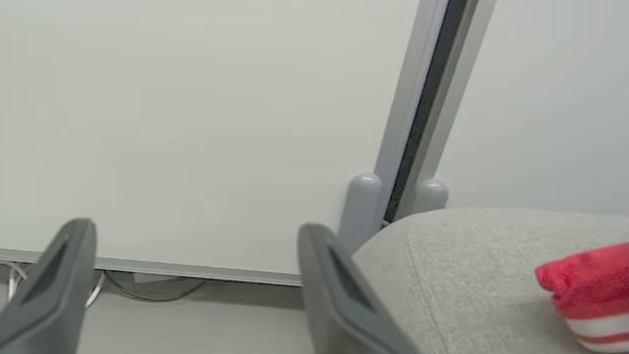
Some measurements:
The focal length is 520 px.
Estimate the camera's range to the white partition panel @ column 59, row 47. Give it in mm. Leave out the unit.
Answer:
535
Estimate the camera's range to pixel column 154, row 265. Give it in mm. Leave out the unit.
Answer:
682
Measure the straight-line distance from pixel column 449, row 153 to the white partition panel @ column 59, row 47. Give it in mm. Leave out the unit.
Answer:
473
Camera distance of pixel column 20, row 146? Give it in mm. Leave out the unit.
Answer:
577
